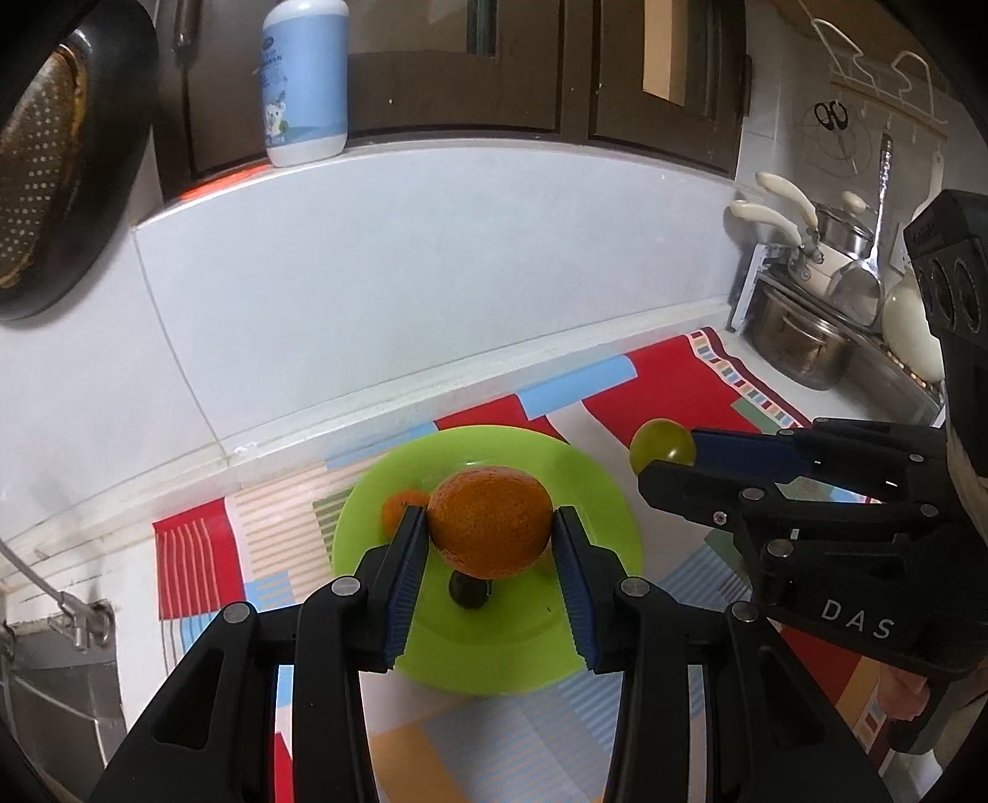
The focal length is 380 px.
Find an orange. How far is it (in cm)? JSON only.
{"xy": [488, 527], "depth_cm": 10.3}
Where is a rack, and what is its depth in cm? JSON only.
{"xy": [759, 278], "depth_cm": 45.1}
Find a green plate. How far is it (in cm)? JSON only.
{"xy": [494, 655], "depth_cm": 19.7}
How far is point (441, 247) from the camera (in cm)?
26.1
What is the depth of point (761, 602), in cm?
6.5
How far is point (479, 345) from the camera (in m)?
0.341
